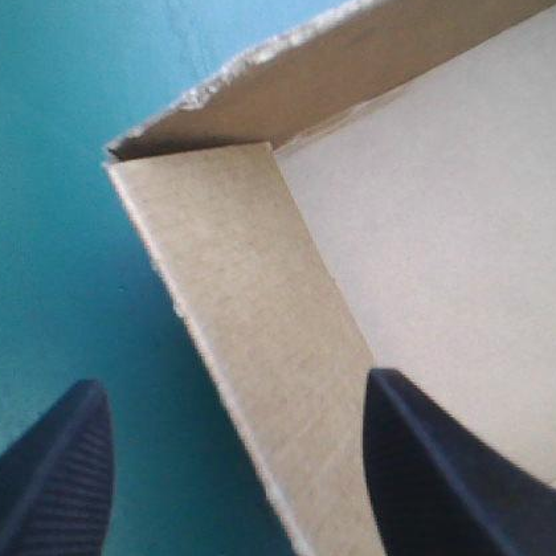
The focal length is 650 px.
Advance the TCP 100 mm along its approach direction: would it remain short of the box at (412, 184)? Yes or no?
Yes.

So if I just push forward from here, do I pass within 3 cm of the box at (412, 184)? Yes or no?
No.

